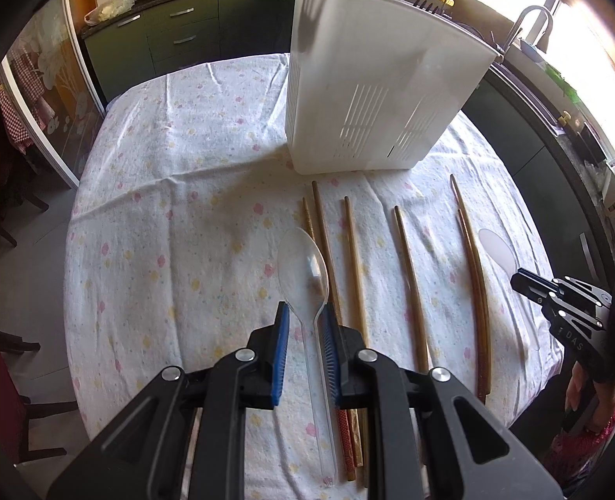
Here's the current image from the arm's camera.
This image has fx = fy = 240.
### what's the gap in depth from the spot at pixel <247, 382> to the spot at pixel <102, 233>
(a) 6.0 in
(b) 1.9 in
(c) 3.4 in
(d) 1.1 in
(c) 3.4 in

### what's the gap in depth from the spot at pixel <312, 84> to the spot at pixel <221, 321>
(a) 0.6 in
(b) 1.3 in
(b) 1.3 in

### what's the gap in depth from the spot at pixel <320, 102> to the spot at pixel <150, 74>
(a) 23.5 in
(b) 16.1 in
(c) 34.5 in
(c) 34.5 in

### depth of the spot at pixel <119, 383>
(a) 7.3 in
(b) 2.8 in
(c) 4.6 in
(c) 4.6 in

